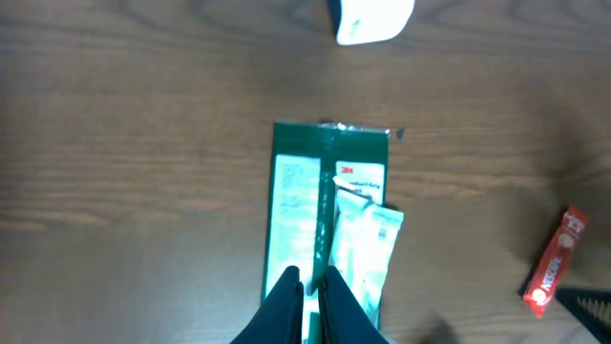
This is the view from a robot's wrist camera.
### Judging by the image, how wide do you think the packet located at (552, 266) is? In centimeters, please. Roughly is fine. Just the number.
3

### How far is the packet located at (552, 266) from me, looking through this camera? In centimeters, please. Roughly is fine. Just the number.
39

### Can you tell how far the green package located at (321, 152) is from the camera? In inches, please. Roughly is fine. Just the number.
14

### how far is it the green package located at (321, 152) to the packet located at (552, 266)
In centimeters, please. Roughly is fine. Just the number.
33

